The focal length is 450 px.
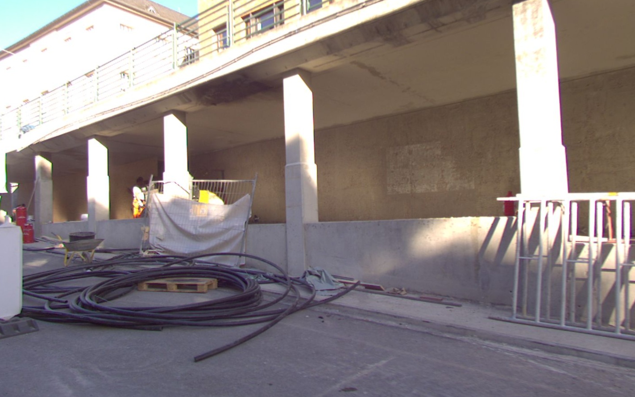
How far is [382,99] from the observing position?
1091cm

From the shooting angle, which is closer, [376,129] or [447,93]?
[447,93]

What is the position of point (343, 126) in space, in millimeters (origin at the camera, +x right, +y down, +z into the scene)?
(784, -2097, 13360)

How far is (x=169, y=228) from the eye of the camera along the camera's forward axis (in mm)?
10474

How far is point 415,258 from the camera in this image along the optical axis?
661cm

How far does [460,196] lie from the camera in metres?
11.1

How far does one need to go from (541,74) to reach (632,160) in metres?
4.85

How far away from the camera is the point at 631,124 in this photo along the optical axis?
884 centimetres

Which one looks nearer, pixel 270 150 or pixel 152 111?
pixel 152 111

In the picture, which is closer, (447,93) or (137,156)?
(447,93)

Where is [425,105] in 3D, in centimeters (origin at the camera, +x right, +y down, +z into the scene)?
(280, -234, 1155)

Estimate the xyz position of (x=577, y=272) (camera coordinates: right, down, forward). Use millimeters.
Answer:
(2937, 806, 5079)

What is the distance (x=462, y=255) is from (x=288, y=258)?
129 inches

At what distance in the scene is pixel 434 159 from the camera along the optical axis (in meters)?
11.5

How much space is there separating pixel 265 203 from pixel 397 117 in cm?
564

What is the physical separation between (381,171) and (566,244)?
7.38 m

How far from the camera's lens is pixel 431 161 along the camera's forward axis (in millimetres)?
11553

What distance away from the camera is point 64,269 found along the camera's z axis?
9562 millimetres

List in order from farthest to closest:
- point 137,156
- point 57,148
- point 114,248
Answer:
1. point 137,156
2. point 57,148
3. point 114,248

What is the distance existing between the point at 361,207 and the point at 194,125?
5.43 m

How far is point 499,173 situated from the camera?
10467 millimetres

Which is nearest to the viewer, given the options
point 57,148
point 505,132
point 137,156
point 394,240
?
point 394,240

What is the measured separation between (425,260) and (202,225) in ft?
17.3
